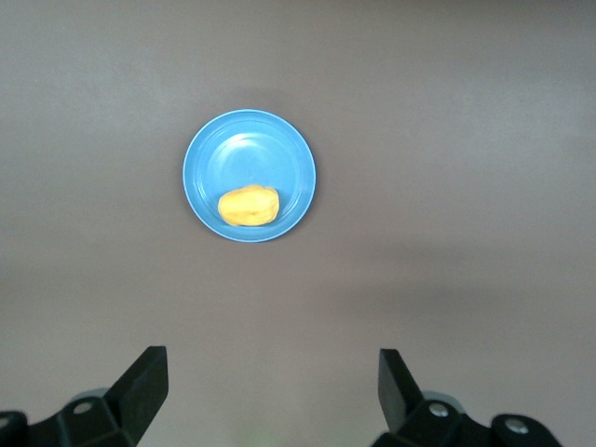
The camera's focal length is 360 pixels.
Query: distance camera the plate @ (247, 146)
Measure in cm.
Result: 54.9
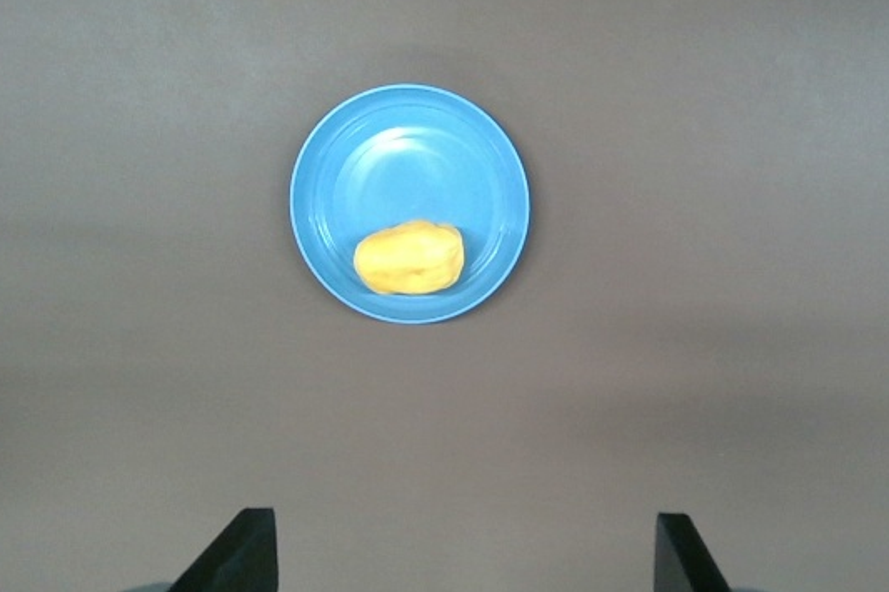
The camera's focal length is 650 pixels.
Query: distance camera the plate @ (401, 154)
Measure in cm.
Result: 54.6
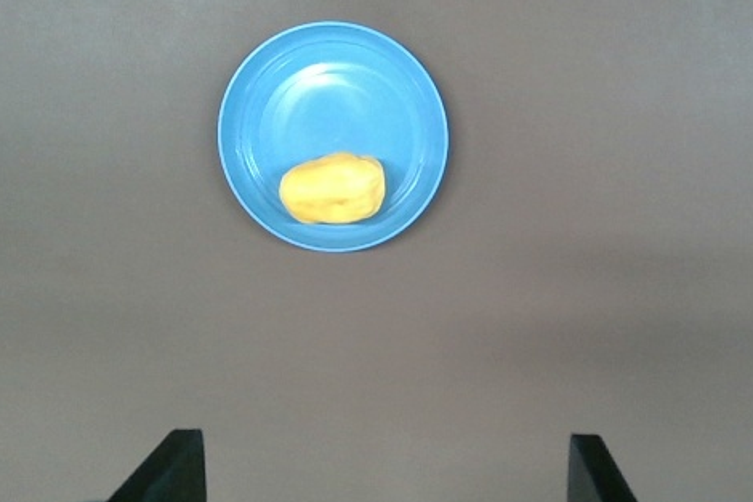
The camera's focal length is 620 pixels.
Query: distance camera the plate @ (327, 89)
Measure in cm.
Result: 54.6
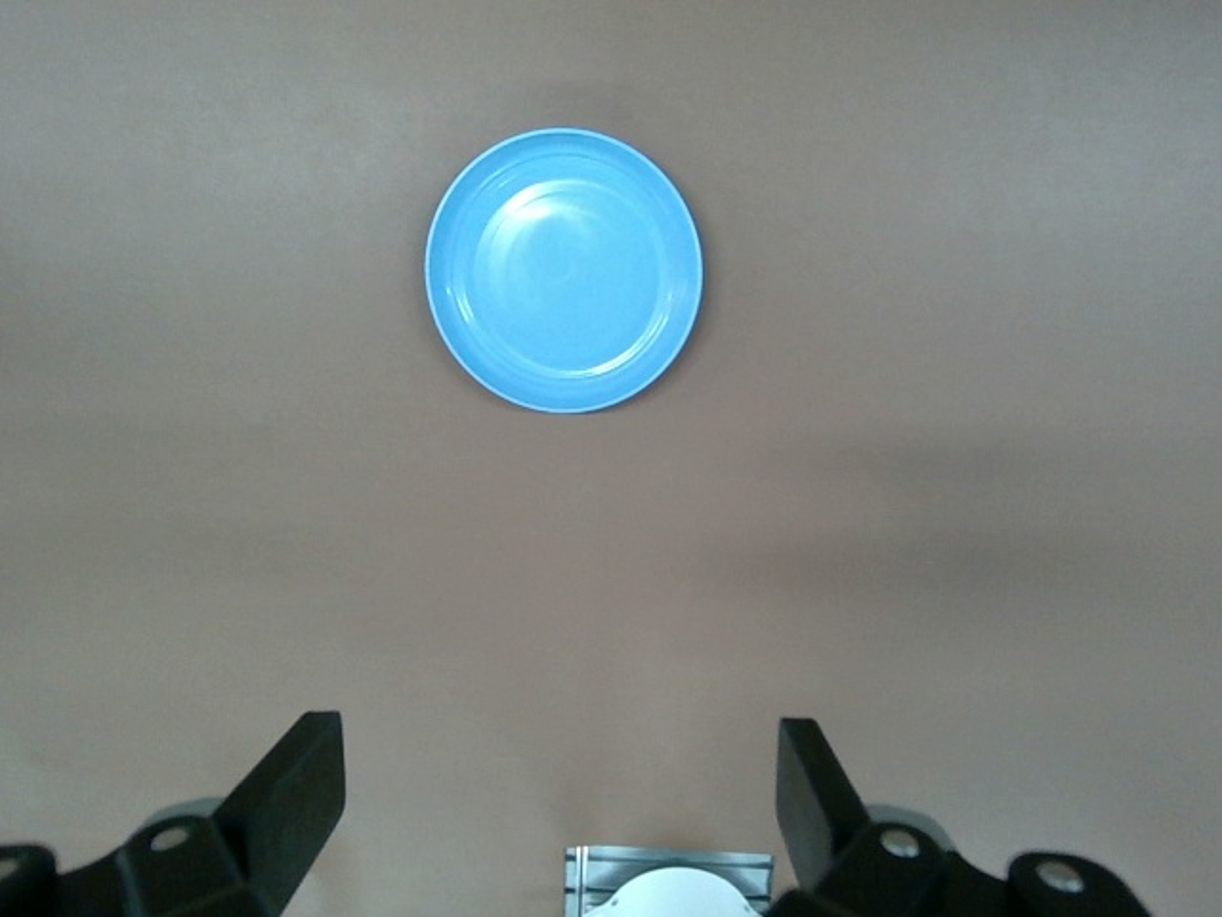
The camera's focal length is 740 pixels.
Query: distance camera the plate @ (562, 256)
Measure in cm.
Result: 54.1
